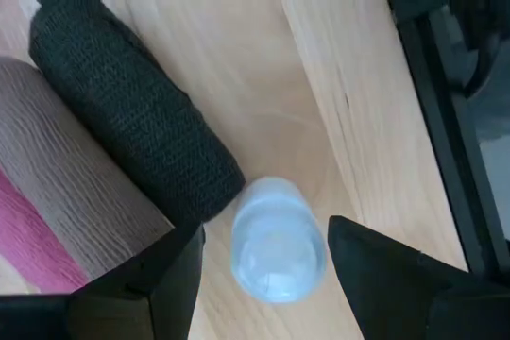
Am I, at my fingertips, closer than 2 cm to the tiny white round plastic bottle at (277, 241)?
Yes
